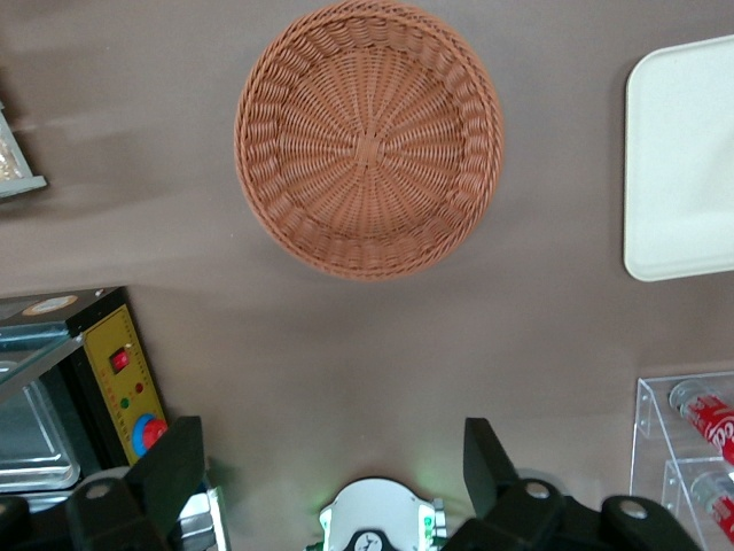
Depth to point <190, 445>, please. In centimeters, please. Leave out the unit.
14.0
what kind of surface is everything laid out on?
a plain grey-brown surface
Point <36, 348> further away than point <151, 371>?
nope
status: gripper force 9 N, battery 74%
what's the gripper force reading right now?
9 N
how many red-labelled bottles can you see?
There are two red-labelled bottles.
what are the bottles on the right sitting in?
a clear plastic rack
